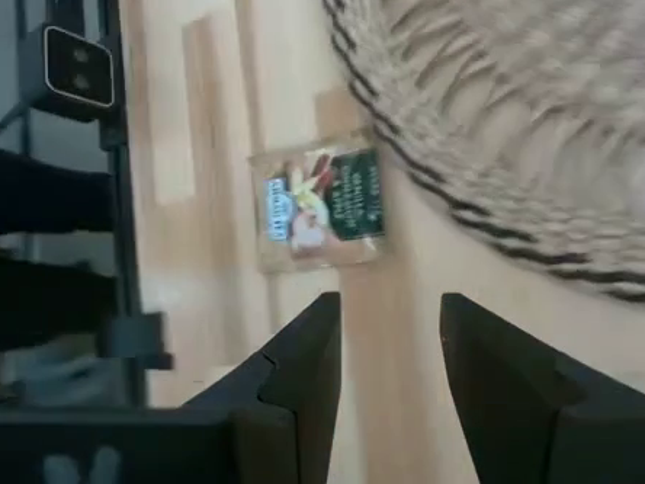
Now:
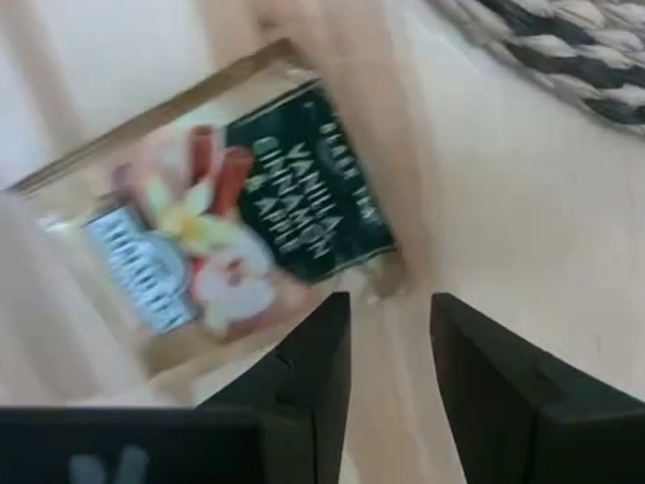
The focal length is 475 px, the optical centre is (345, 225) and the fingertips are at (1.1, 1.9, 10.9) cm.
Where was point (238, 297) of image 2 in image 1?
[309, 234]
